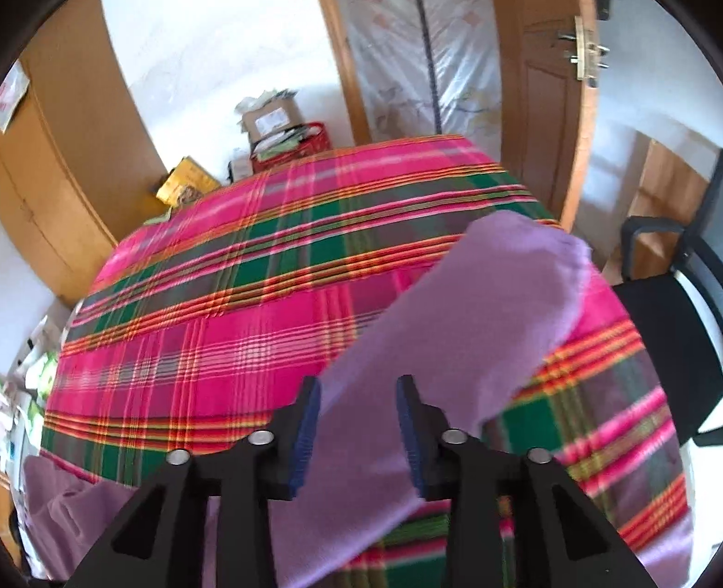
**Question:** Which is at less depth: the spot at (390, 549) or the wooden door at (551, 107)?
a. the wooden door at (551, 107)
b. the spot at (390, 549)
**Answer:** b. the spot at (390, 549)

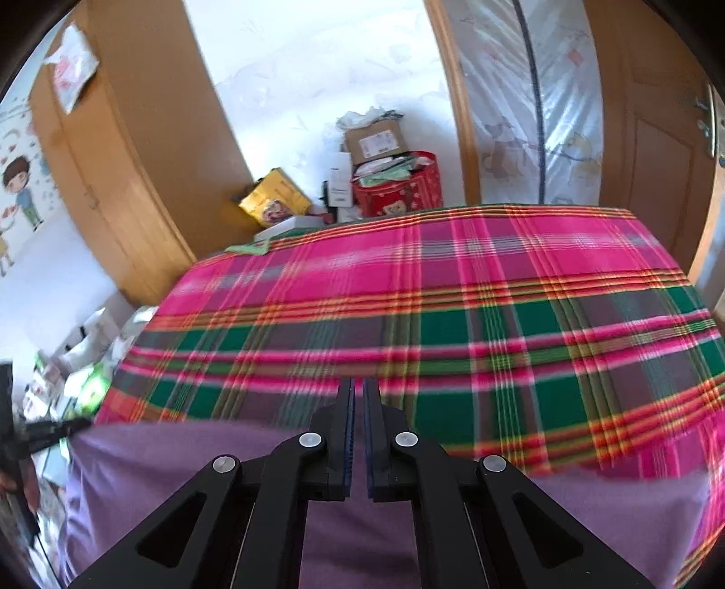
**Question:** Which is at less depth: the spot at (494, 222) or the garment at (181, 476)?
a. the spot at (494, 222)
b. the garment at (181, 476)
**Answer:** b. the garment at (181, 476)

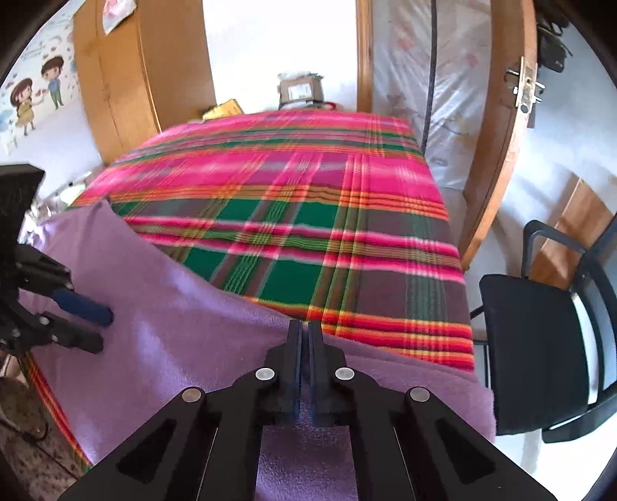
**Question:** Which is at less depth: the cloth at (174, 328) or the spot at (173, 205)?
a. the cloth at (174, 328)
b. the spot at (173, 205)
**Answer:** a. the cloth at (174, 328)

